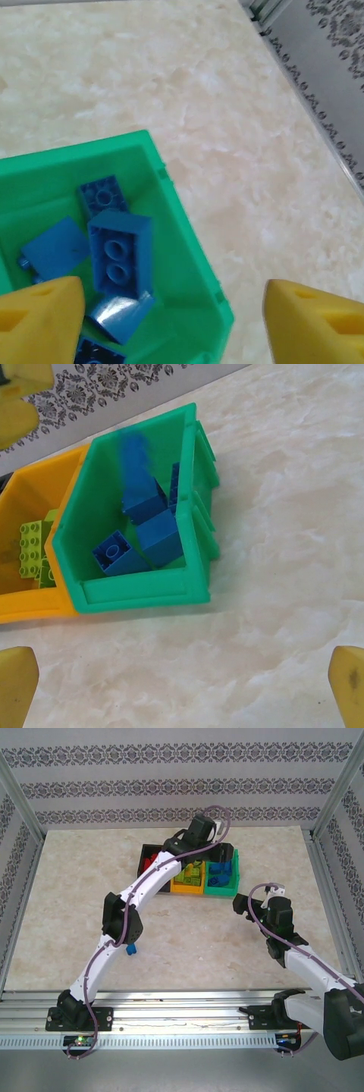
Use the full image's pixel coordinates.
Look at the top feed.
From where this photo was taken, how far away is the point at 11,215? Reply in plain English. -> I'd say 21.8 centimeters.
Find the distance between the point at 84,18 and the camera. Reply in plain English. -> Looks like 32.0 centimeters.
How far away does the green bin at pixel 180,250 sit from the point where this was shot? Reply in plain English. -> The depth is 20.3 centimeters.
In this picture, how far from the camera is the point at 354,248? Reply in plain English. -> 38.4 centimeters.
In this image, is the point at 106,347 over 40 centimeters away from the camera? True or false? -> False
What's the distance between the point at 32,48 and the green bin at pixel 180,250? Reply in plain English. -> About 23.8 centimeters, straight-line.
